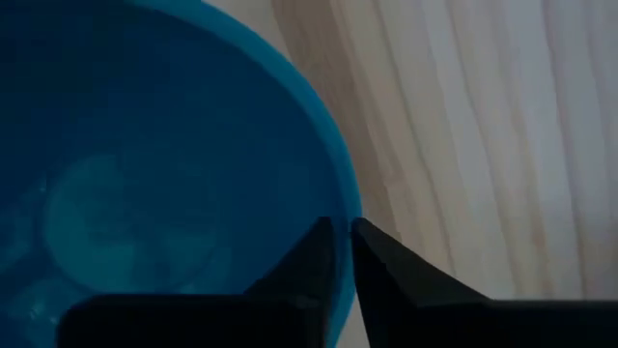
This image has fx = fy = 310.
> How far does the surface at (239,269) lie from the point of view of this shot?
13.9 cm.
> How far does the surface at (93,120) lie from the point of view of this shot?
12.4 cm.
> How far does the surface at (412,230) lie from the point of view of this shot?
17.0 cm.
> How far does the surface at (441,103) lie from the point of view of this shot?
16.2 cm.
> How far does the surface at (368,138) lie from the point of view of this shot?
15.8 cm.
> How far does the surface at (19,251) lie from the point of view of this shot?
12.5 cm.
